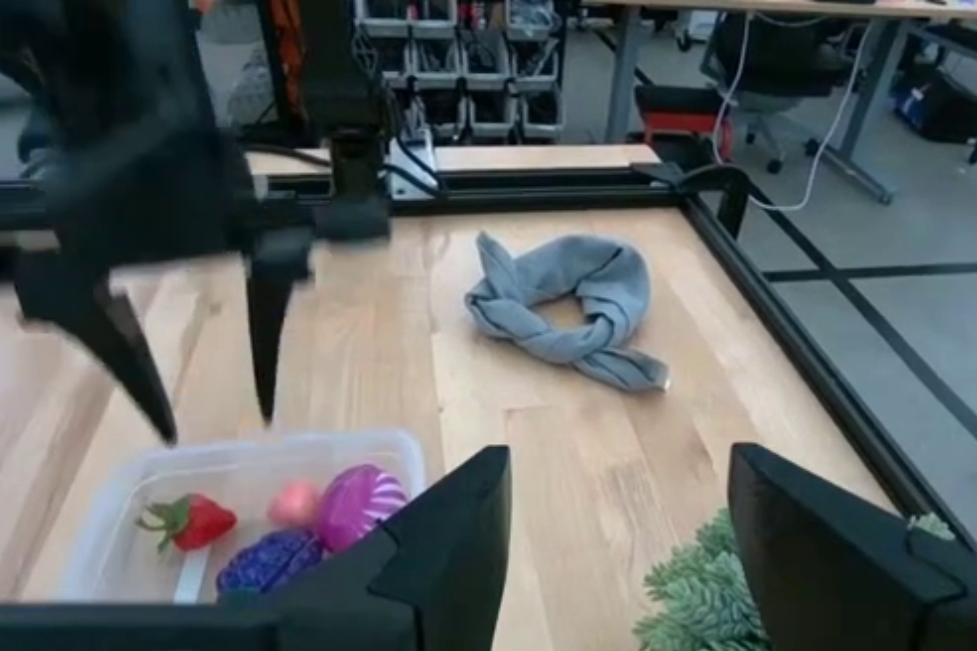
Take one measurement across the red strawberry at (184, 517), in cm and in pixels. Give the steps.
True size ≈ 2.9 cm
Opposite edges: (180, 498), (192, 549)
Size in the image = √((192 − 180)² + (549 − 498)²) = 52 px
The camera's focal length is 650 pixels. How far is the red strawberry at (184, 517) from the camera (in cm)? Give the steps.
Distance = focal length × true size / size in the image = 650 × 2.9 / 52 = 36.2 cm
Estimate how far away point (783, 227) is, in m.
2.587
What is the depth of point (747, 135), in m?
3.210
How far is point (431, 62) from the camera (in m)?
2.257
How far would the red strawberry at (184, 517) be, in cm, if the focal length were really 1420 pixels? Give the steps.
Distance = focal length × true size / size in the image = 1420 × 2.9 / 52 = 79.2 cm
